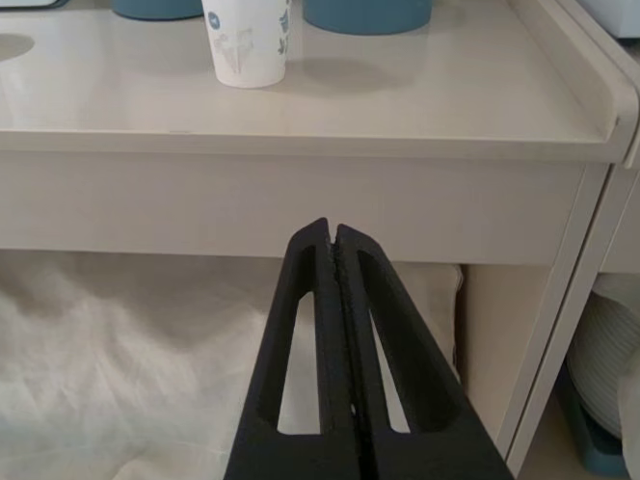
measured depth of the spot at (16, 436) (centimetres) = 71.6
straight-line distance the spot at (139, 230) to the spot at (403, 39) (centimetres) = 27.5
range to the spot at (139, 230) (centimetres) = 45.5
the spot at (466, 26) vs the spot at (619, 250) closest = spot at (619, 250)
